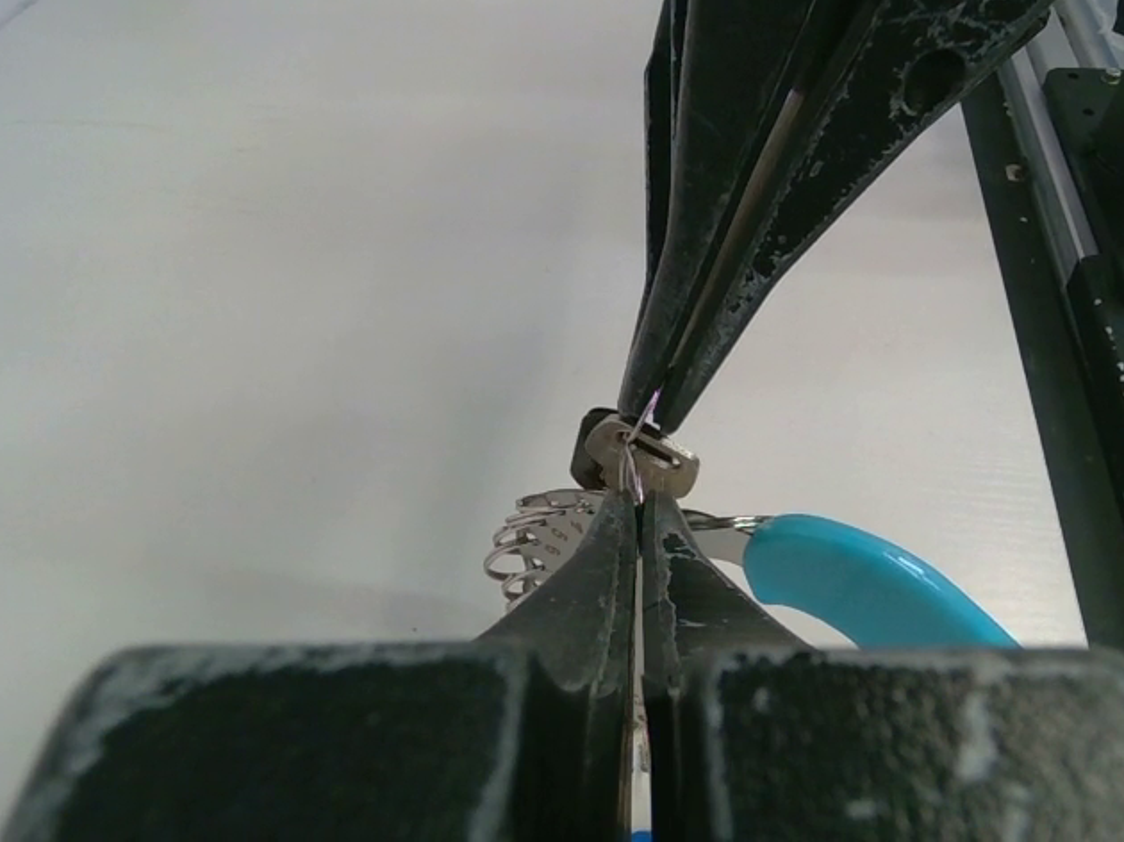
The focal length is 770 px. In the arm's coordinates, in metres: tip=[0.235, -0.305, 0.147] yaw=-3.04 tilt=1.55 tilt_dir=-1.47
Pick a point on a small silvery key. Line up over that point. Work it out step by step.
Small silvery key: at (636, 459)
Spot straight below the gripper: (667, 727)
Error right in the image: about -0.001 m
Error up in the image: about 0.011 m
Image right, in the arm's axes = (cos(yaw), sin(yaw)) = (cos(-3.04), sin(-3.04)) = (-0.995, -0.101)
Image up, in the arm's axes = (-sin(yaw), cos(yaw)) = (0.101, -0.995)
Move = error right * image right + error up * image up = -0.001 * (-0.995, -0.101) + 0.011 * (0.101, -0.995) = (0.002, -0.011) m
Target = tip + move = (0.235, -0.305) + (0.002, -0.011) = (0.237, -0.316) m
Length of the move = sqrt(0.002^2 + (-0.011)^2) = 0.011 m
Lined up already (within 0.02 m)? 0.011 < 0.02, so yes
